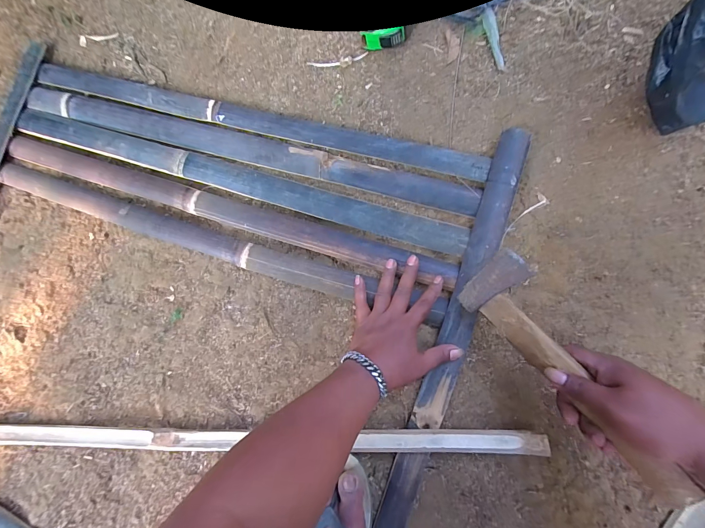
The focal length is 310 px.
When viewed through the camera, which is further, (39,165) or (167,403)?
(39,165)

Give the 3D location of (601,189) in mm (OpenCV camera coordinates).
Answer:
(349, -105, 438)

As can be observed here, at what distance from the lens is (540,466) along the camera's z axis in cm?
40.1

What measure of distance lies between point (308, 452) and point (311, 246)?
289mm

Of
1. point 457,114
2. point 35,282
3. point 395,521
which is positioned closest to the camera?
point 395,521

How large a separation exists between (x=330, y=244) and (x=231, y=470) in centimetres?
30.9

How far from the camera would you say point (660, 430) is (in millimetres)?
258

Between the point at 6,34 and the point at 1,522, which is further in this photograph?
the point at 6,34

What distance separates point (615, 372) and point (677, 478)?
0.323ft

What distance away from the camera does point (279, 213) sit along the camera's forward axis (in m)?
0.500

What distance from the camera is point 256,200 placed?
0.511 metres

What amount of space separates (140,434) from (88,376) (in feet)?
0.486

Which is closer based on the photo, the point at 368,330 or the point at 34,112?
the point at 368,330

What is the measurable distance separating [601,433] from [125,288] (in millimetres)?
678

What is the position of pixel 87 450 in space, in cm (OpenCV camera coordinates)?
(-42.9, 30.2, 50.7)

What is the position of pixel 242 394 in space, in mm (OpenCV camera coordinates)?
(-166, 197, 472)

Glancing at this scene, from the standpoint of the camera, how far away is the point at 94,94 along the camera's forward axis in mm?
566

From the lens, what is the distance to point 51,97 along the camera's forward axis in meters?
0.572

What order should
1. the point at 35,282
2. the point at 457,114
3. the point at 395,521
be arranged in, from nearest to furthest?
the point at 395,521 < the point at 457,114 < the point at 35,282

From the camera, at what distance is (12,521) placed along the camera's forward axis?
505 mm

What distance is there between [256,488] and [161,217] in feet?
1.500

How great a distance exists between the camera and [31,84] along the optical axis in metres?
0.579

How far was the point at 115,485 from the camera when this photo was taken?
49.6 cm
